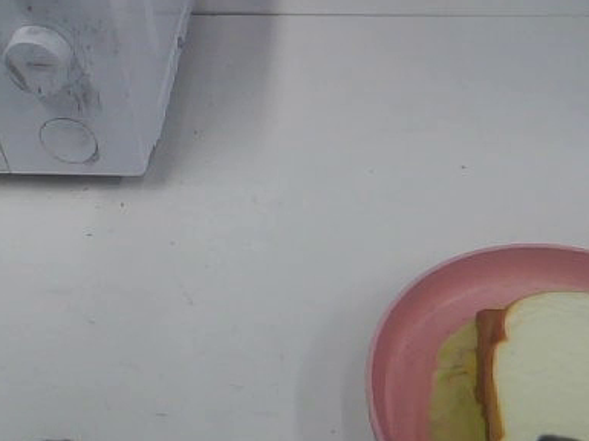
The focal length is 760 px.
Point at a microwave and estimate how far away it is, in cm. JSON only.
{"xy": [5, 65], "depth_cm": 44.4}
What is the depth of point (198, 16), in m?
0.697
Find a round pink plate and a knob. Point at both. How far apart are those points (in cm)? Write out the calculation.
Round pink plate: pixel (491, 277), depth: about 45.5 cm
Knob: pixel (39, 57), depth: about 43.8 cm
Difference in the image plane: about 29.1 cm
Depth difference = 45.5 - 43.8 = 1.7 cm
Distance = sqrt(difference in the image plane^2 + depth difference^2) = sqrt(29.1^2 + 1.7^2) = 29.1 cm
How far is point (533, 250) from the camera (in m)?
0.453
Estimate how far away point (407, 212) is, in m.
0.521
